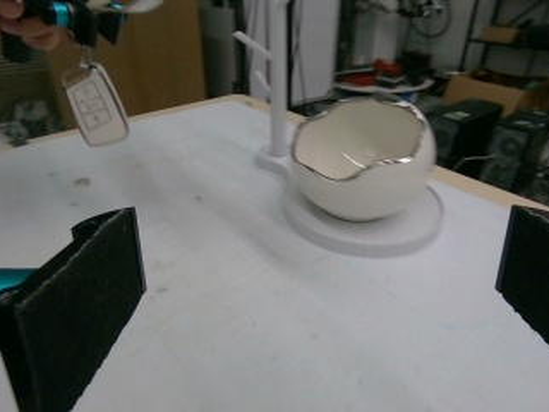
The bowl: how wide?
A: 13cm B: 9cm C: 4cm D: 6cm

A

Find the depth of the bowl.
A: 21cm B: 11cm C: 40cm D: 5cm

C

